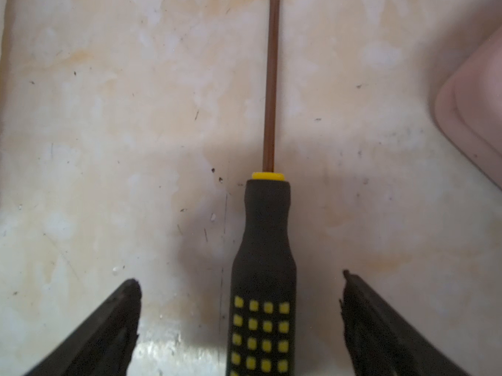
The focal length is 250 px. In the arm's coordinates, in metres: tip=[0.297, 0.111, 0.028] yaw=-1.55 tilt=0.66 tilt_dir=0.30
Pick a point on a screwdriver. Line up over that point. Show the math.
Screwdriver: pixel (262, 299)
Spot straight below the gripper: (235, 298)
Offset right in the picture ~ 0.011 m
Offset up in the picture ~ 0.004 m
Picture right, in the arm's axes = (cos(yaw), sin(yaw)) = (cos(-1.55), sin(-1.55)) = (0.021, -1.000)
Picture up, in the arm's axes = (-sin(yaw), cos(yaw)) = (1.000, 0.021)
Move = offset right * picture right + offset up * picture up = 0.011 * (0.021, -1.000) + 0.004 * (1.000, 0.021) = (0.004, -0.011) m
Target = tip + move = (0.297, 0.111) + (0.004, -0.011) = (0.301, 0.100) m
Length of the move = sqrt(0.004**2 + (-0.011)**2) = 0.012 m
Lined up to begin with (within 0.02 m)? 0.012 < 0.02, so yes
